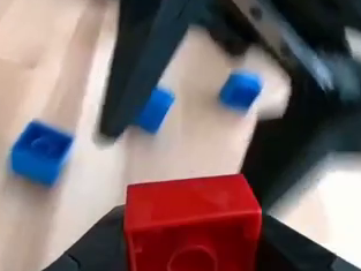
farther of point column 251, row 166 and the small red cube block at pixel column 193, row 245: Point column 251, row 166
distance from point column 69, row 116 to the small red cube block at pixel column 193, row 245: 24 centimeters
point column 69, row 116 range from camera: 30 centimeters
